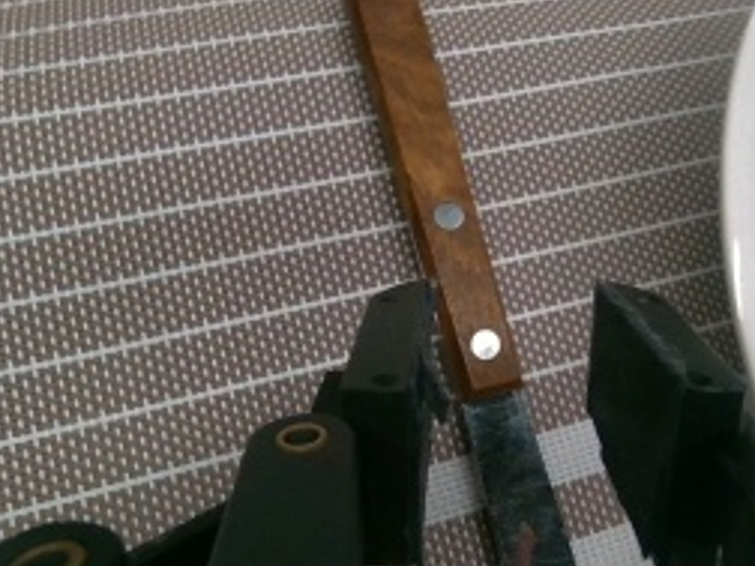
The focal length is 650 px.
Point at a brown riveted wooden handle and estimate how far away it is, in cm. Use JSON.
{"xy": [405, 76], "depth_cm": 14.1}
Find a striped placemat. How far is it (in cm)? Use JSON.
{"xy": [178, 238], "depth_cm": 13.4}
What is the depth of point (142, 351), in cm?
12.8
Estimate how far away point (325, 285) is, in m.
0.137
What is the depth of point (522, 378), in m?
0.140
